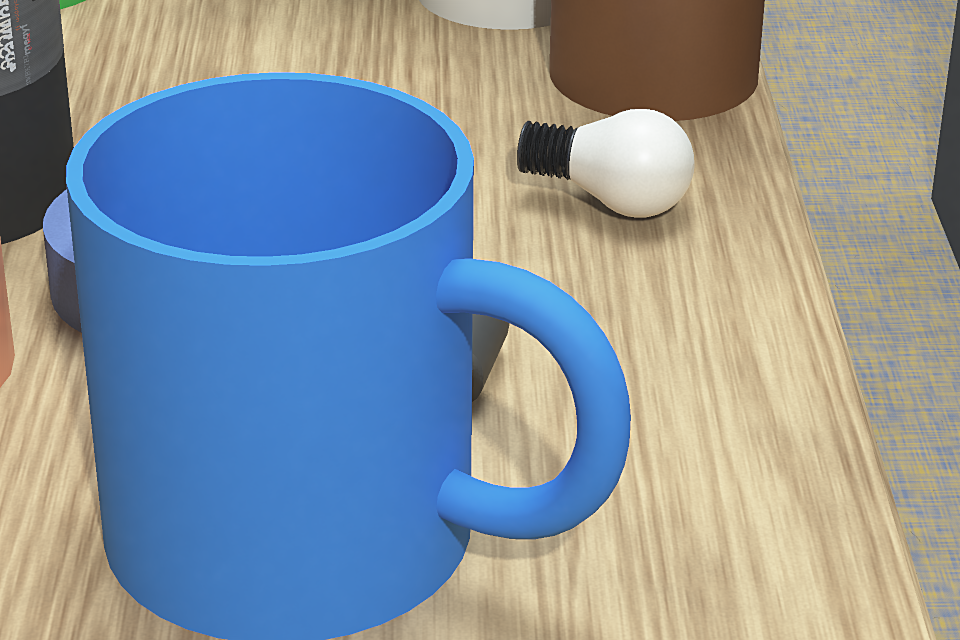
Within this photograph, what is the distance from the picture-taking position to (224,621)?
1.392 ft

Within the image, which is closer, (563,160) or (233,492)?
(233,492)

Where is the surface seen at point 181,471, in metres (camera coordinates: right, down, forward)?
(-0.055, 0.028, 0.408)

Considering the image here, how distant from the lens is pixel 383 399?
40.4 cm

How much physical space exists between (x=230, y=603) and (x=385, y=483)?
3.9 cm

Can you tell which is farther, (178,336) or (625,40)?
(625,40)

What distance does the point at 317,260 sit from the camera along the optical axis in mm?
382

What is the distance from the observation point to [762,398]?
0.50 metres

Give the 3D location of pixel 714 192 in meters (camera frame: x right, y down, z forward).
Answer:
(0.061, -0.033, 0.578)

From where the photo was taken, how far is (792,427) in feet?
1.60

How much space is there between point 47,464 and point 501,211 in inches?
5.84

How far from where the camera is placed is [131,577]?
43.4 cm

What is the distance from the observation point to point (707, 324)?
524 mm

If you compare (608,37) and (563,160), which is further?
(608,37)

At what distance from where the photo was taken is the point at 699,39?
0.60 m

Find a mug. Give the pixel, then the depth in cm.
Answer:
(304,367), 39.3 cm

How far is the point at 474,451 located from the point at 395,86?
17.8 cm

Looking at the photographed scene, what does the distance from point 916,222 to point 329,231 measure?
147.2 centimetres
